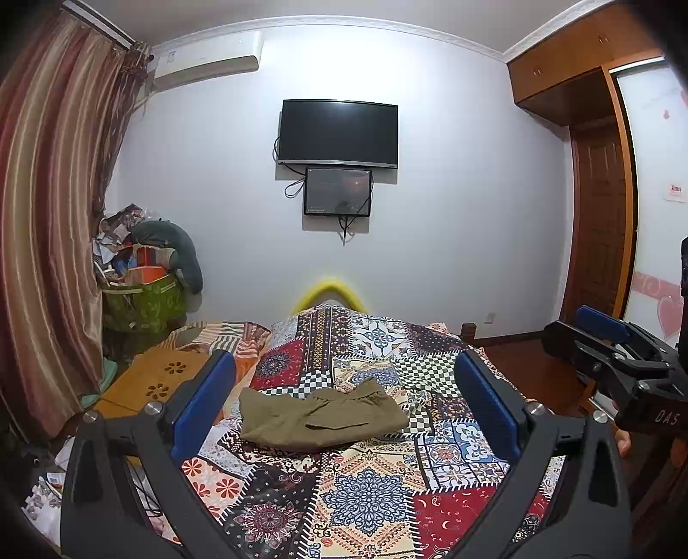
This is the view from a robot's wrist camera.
How far away from the viewer does the surface at (537, 156) sit? I need it in m. -> 1.58
Report the depth value at the surface at (141, 229). I need it in m. -> 1.29
How far does the camera sit from the surface at (370, 66)? I need it in m. -> 1.37
How far away from the viewer does the surface at (370, 176) sit? I need it in m. -> 1.48
